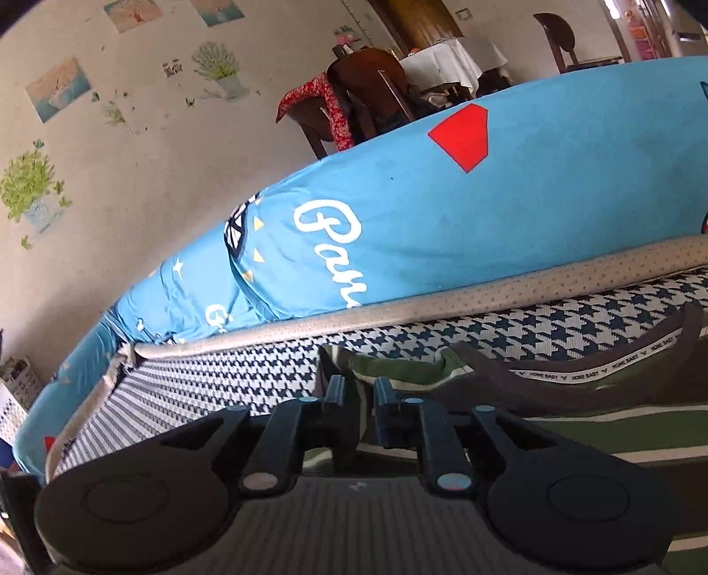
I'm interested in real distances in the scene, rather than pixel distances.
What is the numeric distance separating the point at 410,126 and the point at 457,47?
1.544 meters

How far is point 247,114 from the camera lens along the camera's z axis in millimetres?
1560

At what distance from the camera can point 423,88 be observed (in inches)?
55.81

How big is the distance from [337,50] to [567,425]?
2.702 metres

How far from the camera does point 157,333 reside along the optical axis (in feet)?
2.336

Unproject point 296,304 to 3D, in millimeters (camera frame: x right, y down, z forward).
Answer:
(-81, -3, 436)

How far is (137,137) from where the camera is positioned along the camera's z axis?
1180 mm

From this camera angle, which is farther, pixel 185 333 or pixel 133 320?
pixel 133 320

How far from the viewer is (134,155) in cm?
118.5

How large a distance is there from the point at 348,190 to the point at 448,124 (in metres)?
0.125

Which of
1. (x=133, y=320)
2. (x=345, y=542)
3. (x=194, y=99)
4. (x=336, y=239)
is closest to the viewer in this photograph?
(x=345, y=542)

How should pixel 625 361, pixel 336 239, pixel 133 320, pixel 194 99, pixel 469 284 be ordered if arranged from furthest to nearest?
pixel 194 99 > pixel 133 320 > pixel 336 239 > pixel 469 284 > pixel 625 361

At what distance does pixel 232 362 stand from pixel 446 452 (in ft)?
1.508

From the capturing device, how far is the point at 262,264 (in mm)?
437

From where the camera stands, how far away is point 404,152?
29.0cm

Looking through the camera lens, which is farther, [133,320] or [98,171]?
[98,171]

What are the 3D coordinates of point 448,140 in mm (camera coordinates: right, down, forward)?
(83, -151, 265)

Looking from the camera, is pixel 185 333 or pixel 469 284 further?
pixel 185 333

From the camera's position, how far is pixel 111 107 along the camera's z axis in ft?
3.450

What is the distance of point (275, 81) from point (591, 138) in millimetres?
2054

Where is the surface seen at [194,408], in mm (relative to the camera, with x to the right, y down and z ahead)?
(-244, 151, 436)

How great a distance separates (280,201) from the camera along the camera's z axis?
38.6 centimetres

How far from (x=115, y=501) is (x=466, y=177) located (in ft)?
1.022
